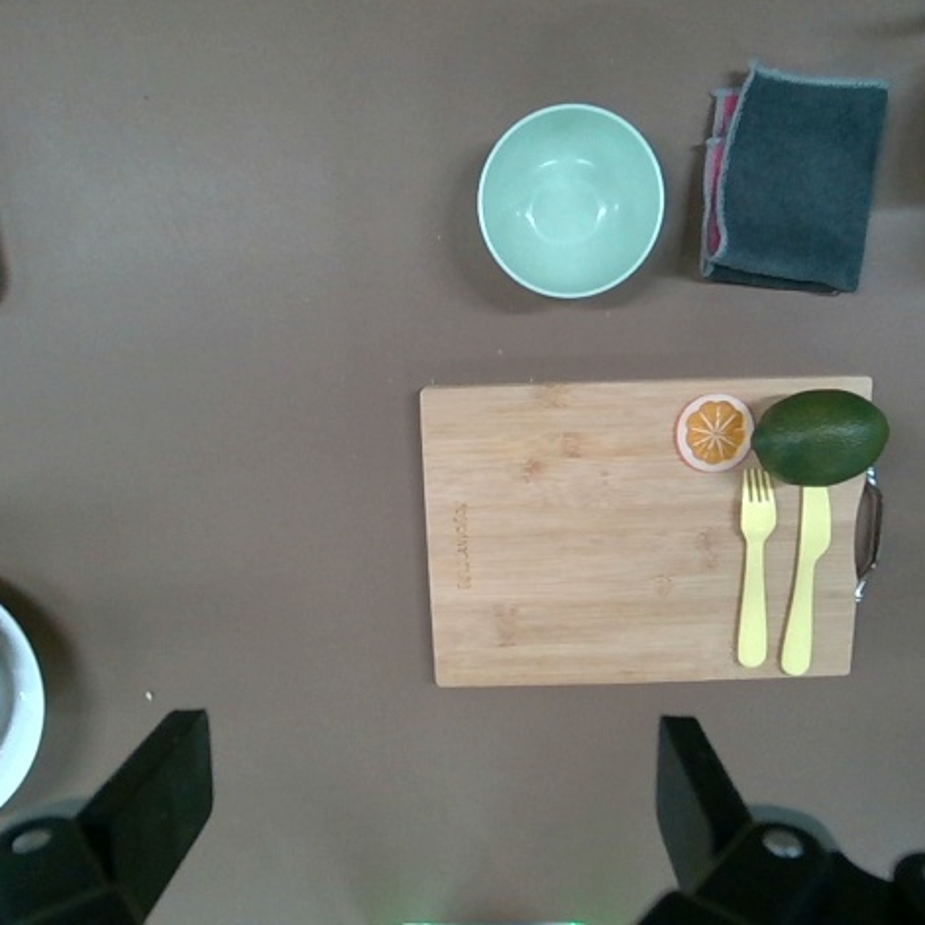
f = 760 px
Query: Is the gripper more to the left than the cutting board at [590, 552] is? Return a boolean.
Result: True
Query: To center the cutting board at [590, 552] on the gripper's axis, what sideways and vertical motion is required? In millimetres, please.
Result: 89mm to the right, 60mm down
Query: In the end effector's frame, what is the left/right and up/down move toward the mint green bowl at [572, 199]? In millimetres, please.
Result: 70mm to the right, 195mm up
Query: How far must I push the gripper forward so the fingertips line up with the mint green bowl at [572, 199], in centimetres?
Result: 38.5cm
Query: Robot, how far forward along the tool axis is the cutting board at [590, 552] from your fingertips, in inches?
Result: 16.0in
